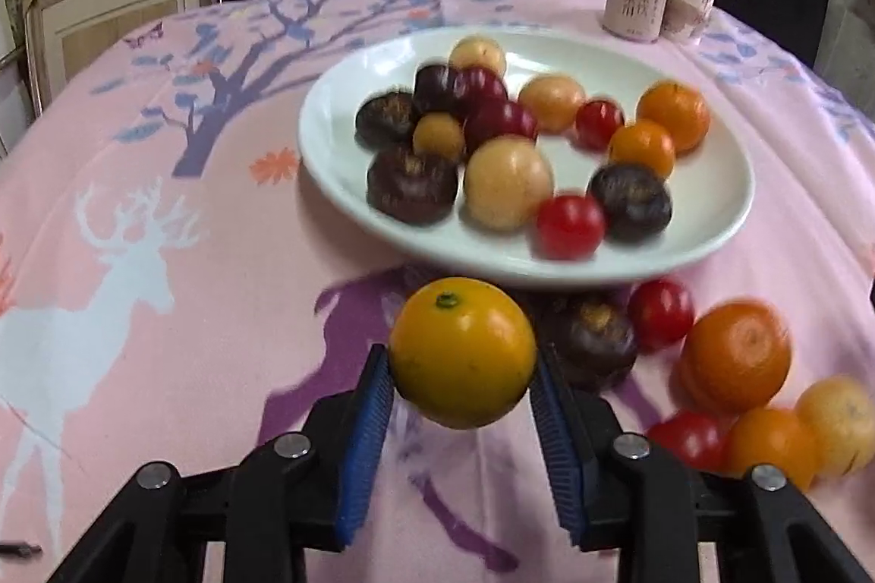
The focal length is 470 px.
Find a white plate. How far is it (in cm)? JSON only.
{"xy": [713, 180], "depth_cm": 23.8}
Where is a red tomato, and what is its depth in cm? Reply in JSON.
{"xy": [662, 307], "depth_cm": 16.8}
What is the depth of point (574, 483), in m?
0.07
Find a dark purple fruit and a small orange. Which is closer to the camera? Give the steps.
Dark purple fruit: at (410, 187), depth ≈ 20.3 cm
Small orange: at (671, 105), depth ≈ 24.9 cm
Comparison: 20.3 < 24.9
Closer to the camera: dark purple fruit
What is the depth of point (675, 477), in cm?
6.5
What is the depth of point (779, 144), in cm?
30.5
